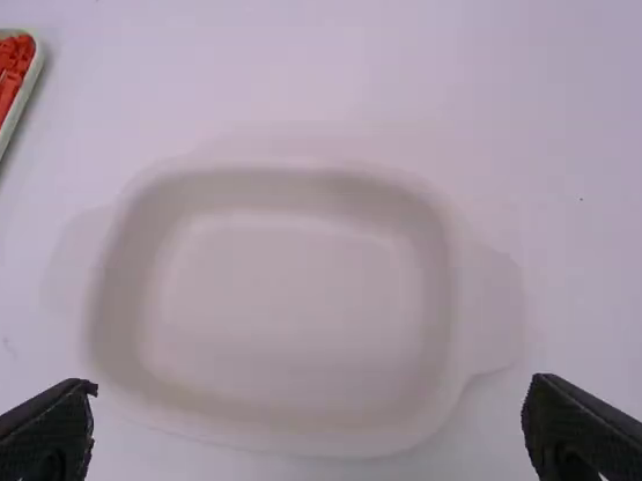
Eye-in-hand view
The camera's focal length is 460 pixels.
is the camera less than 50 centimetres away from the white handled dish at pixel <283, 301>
Yes.
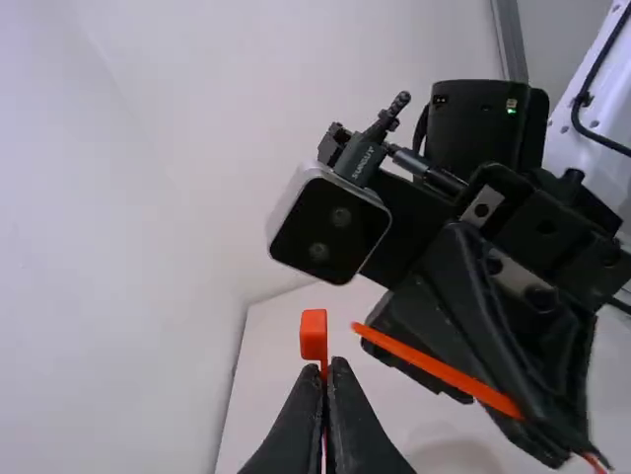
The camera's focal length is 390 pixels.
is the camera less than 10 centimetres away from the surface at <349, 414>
Yes.
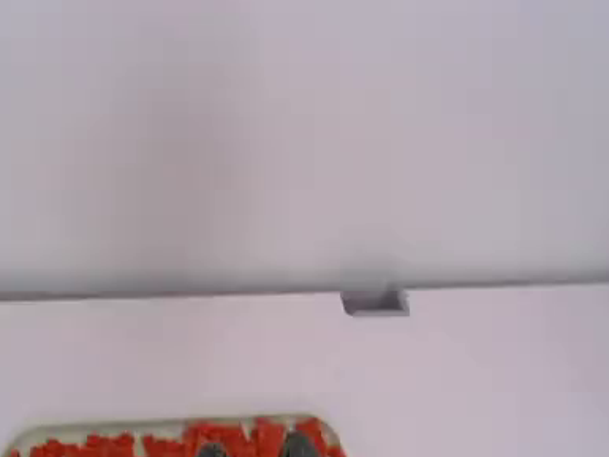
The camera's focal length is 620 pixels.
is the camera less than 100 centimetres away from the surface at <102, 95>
Yes.
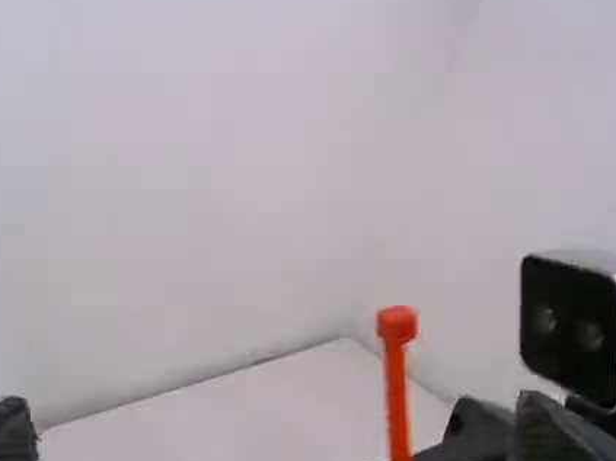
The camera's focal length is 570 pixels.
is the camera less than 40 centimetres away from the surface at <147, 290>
No.
